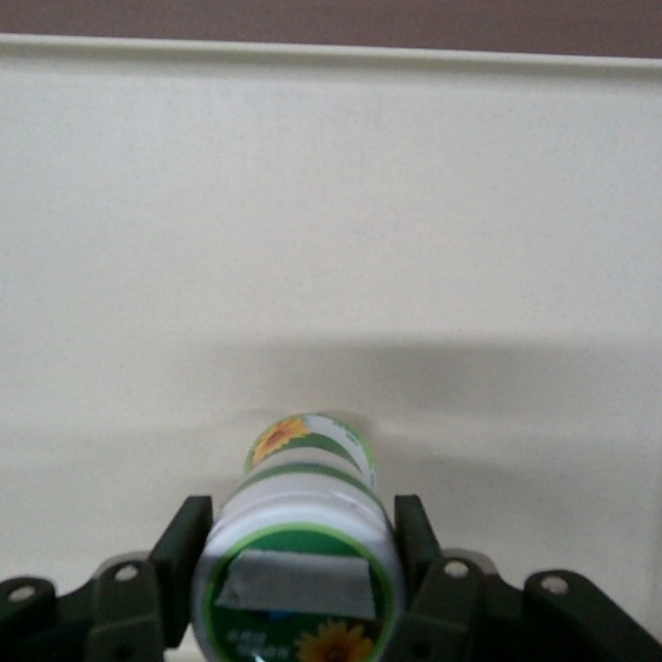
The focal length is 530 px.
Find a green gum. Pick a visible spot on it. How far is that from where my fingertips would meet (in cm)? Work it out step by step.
Where the fingertips would meet: pixel (305, 514), depth ~ 15.5 cm
Green gum: pixel (301, 528), depth ~ 12.5 cm
Ahead = object depth - fingertip depth = 12.5 - 15.5 = -3.0 cm
Right of the fingertips ~ 0.1 cm
Down from the fingertips ~ -0.7 cm
Total distance = sqrt(ahead**2 + right**2 + down**2) = sqrt((-3.0)**2 + 0.1**2 + (-0.7)**2) = 3.1 cm
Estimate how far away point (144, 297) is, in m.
0.220
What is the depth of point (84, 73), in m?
0.207
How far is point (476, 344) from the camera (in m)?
0.226
